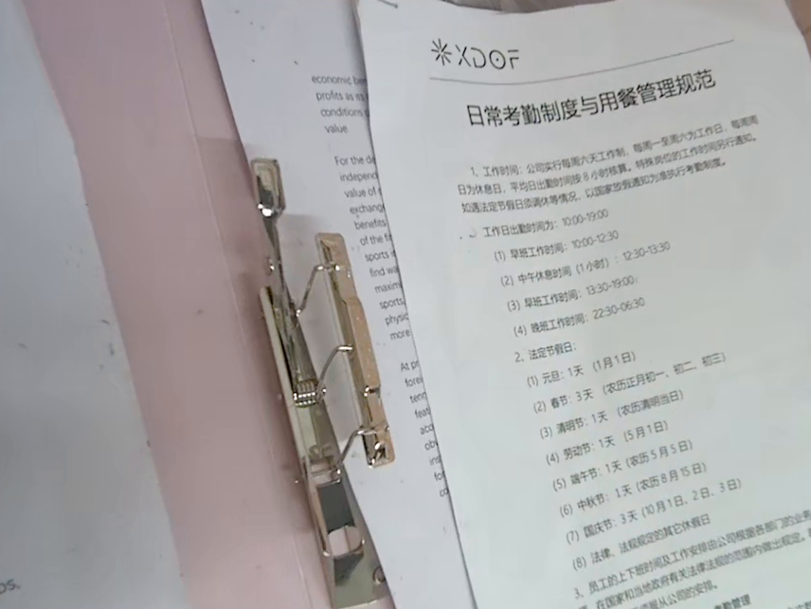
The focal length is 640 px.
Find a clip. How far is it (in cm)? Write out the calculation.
Position in the image: (351, 565)
Edges: (281, 388), (377, 365)
Apparent size = √((377 - 281)² + (388 - 365)²) = 99 px
Real size ≈ 3.0 cm
Distance from the camera = focal length · real size / apparent size = 640 · 3.0 / 99 = 19.4 cm
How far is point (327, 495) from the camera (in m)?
0.197
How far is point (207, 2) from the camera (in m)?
0.206
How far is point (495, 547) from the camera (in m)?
0.233
